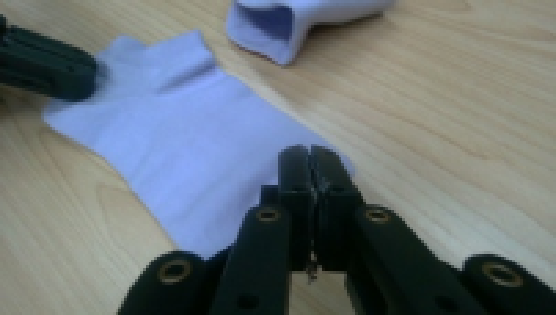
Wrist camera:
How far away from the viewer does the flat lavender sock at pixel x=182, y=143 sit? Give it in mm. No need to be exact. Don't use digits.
one hundred fifty millimetres

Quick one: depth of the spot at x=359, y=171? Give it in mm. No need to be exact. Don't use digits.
one hundred forty millimetres

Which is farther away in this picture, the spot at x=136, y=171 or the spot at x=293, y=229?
the spot at x=136, y=171

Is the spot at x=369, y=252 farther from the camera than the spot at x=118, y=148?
nope

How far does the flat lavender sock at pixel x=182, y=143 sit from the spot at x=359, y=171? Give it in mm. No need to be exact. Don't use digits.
ninety-two millimetres

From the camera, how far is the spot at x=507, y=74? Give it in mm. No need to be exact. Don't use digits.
one hundred fifty-six millimetres

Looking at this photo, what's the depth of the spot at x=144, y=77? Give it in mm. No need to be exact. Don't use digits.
one hundred sixty-nine millimetres

